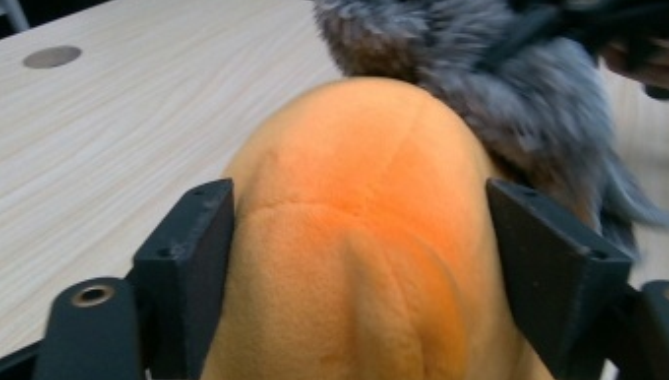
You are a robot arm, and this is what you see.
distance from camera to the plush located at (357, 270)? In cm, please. 8 cm
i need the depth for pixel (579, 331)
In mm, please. 71 mm
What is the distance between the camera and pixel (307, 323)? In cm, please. 8 cm
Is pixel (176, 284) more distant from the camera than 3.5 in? no
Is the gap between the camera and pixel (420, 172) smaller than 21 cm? yes
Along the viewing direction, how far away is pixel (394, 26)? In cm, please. 12 cm
